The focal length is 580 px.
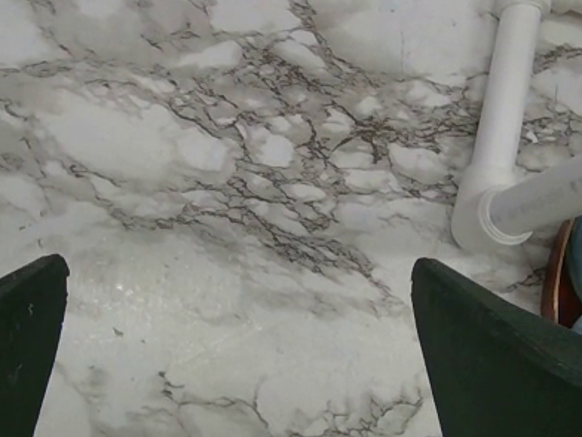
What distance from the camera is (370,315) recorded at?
0.34 metres

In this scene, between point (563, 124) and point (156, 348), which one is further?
point (563, 124)

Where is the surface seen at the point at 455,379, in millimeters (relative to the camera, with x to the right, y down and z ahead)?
(33, 32, 119)

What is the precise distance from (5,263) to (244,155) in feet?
0.49

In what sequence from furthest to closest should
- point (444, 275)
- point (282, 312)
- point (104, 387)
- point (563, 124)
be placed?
point (563, 124), point (282, 312), point (104, 387), point (444, 275)

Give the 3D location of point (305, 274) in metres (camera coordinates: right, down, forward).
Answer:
(0.008, 0.032, 0.344)

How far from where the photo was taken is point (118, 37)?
35.7 cm

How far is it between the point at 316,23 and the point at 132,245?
0.19m

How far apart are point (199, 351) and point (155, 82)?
0.539ft

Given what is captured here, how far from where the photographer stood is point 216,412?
1.044ft

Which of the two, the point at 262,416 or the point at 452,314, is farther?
the point at 262,416

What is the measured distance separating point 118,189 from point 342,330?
15.4 centimetres

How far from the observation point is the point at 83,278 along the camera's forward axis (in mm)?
322

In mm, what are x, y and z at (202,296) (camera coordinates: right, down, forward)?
(-50, 44, 331)

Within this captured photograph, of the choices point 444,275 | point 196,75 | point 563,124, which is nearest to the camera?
point 444,275

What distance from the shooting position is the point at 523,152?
1.269ft

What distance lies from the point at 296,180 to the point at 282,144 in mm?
24

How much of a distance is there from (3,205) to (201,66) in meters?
0.14

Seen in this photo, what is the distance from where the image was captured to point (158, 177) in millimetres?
342

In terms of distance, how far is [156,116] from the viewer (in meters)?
0.35

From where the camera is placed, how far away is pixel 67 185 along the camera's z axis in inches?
13.07

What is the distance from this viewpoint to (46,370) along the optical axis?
0.444 ft

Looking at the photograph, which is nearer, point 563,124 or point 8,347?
point 8,347
